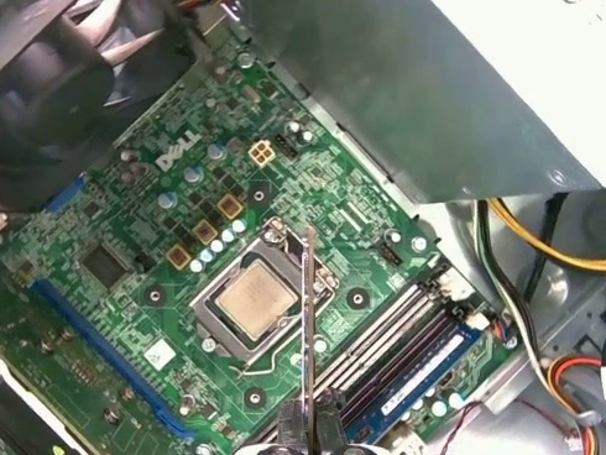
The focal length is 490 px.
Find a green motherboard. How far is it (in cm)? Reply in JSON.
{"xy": [168, 252], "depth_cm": 24.9}
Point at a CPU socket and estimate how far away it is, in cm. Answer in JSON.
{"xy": [247, 308], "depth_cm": 25.3}
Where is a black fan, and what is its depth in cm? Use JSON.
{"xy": [45, 74], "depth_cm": 13.9}
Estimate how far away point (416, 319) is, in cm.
25.6
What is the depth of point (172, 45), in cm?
18.3
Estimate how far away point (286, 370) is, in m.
0.26
